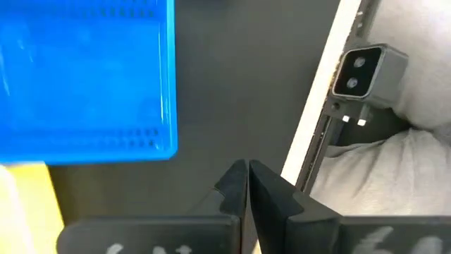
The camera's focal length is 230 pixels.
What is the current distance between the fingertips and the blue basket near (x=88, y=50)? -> 0.173 m
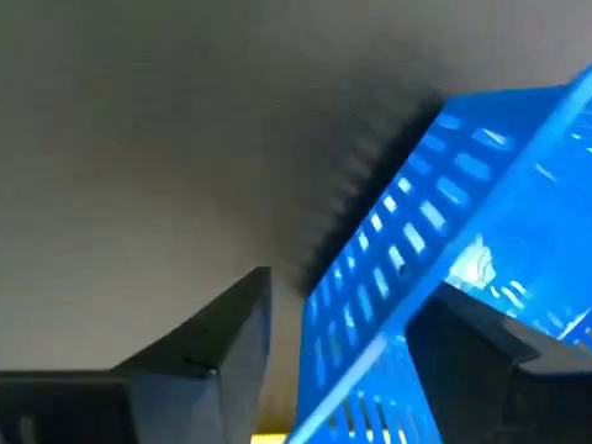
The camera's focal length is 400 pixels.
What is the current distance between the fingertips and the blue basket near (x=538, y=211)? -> 0.089 m
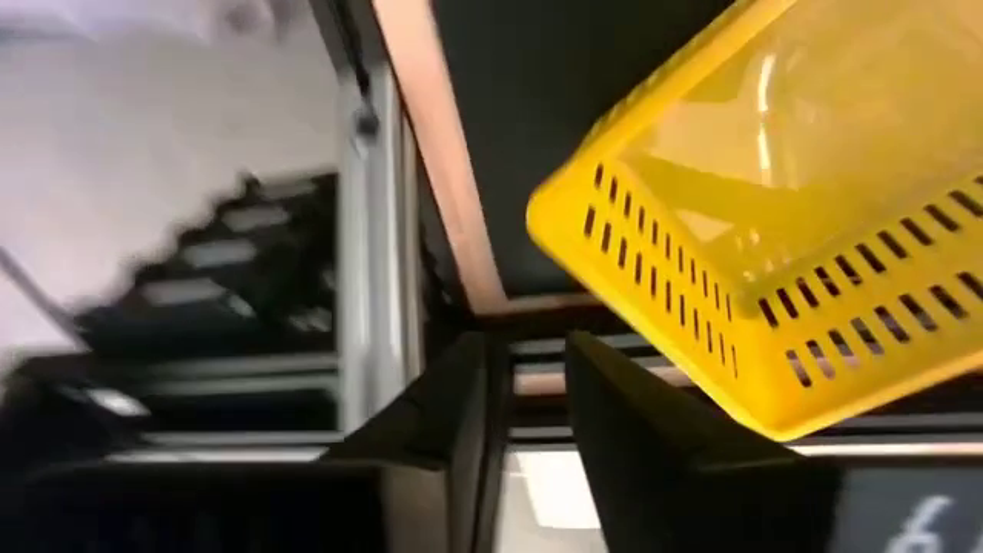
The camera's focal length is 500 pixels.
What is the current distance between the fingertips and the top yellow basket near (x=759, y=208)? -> 0.119 m
